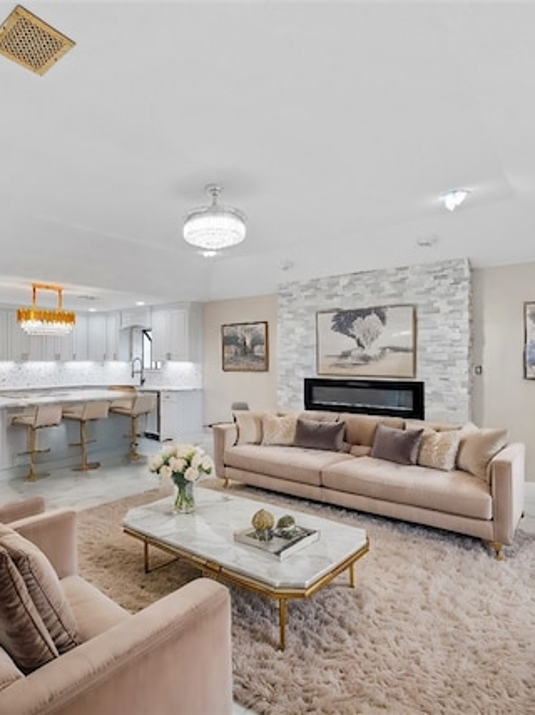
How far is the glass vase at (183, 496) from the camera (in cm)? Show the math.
Endpoints: (182, 475), (184, 513)
Actual size: about 27.1 cm
Size in pixels = sqrt((184 - 182)^2 + (513 - 475)^2) = 38 px
Focal length: about 480 px
Depth = focal length * actual size / size in pixels = 480 * 27.1 / 38 = 342.3 cm
